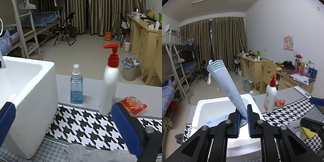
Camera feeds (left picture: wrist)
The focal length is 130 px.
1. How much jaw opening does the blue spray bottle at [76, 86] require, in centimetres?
approximately 3.6 cm
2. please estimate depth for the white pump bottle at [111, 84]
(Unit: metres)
approximately 0.283 m
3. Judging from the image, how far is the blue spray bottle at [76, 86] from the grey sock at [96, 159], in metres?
approximately 0.207 m
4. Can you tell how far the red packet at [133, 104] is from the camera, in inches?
approximately 12.9 in
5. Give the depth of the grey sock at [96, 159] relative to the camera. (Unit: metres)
approximately 0.215 m
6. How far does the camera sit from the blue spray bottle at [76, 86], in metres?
approximately 0.361 m
